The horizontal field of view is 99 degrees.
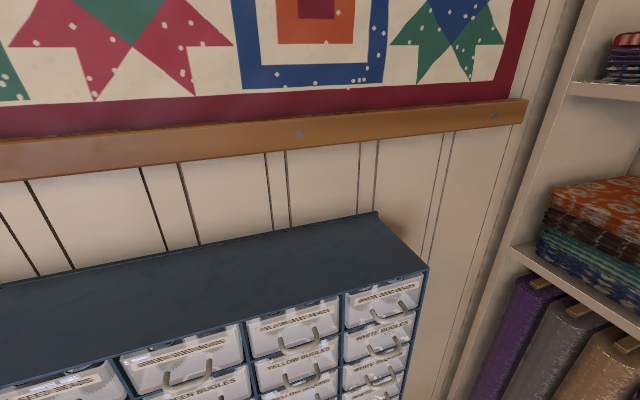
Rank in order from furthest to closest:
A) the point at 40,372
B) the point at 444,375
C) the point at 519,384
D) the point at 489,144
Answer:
the point at 444,375 → the point at 519,384 → the point at 489,144 → the point at 40,372

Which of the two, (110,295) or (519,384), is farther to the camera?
(519,384)

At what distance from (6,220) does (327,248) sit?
0.369 meters

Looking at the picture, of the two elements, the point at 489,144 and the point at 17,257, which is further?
the point at 489,144

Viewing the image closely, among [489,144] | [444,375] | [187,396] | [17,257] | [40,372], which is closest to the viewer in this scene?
[40,372]

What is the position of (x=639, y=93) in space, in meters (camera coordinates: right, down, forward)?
(0.422, -0.141, 0.363)

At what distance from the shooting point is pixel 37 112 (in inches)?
10.53

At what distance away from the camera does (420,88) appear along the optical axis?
386 mm

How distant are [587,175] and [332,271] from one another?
591 millimetres

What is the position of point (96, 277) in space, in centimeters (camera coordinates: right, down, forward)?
(-27.5, 9.5, 33.8)

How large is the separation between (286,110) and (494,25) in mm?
318

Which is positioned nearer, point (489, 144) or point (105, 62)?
point (105, 62)

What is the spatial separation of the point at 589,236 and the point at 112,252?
2.381ft

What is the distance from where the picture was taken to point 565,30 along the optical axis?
437 millimetres

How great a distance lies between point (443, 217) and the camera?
53.4 cm

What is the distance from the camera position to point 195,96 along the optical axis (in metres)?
0.301

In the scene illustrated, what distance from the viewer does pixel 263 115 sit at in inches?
13.24

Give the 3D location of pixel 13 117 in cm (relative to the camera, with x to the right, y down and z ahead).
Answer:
(-29.3, -7.9, 26.2)

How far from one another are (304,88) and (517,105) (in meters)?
0.349

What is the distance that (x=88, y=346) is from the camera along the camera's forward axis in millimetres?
256

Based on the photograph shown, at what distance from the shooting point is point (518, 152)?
52.4 cm

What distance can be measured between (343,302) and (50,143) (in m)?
0.341

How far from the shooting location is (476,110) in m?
0.416
